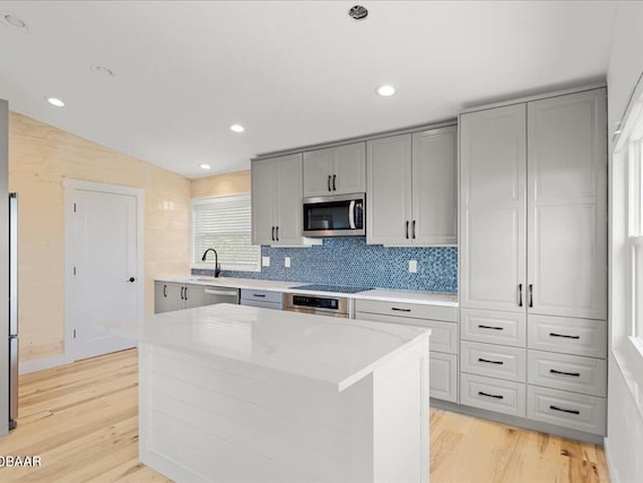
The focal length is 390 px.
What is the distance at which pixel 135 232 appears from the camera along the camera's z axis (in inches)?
196

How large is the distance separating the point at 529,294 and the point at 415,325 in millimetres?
879

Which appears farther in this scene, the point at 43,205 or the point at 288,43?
the point at 43,205

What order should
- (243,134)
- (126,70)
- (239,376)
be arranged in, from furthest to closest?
(243,134), (126,70), (239,376)

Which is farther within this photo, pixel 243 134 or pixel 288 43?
pixel 243 134

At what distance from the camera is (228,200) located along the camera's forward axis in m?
5.30

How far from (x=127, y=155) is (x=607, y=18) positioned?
4.88 metres

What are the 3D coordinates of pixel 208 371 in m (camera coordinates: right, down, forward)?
(-0.59, 0.68, 2.00)

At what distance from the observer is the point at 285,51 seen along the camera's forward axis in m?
2.52

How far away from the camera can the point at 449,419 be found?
9.97 feet

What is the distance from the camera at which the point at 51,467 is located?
2331 millimetres

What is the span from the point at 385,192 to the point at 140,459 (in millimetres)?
2769

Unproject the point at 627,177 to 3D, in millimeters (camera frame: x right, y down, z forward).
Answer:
(1643, -346, 2130)

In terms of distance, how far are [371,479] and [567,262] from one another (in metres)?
2.03

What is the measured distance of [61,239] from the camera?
4224mm

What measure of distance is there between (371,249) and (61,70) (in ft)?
10.3

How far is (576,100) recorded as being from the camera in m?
2.64

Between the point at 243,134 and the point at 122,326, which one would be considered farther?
the point at 243,134

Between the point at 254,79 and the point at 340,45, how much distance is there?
2.60 feet

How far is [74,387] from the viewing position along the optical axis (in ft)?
11.8

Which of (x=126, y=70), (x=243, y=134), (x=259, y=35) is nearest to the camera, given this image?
(x=259, y=35)

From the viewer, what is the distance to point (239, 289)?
4300mm

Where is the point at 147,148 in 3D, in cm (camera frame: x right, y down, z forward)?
(-210, -112, 461)
